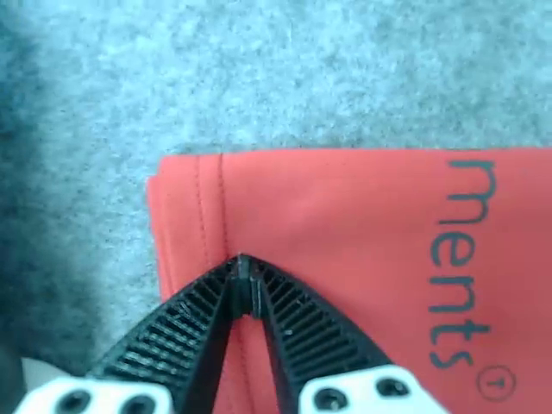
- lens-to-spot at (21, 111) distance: 12 centimeters
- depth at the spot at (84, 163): 12 centimeters
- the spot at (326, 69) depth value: 11 centimeters
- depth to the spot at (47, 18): 11 centimeters
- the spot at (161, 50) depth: 11 centimeters
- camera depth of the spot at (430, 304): 12 centimeters
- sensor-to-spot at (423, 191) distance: 11 centimeters
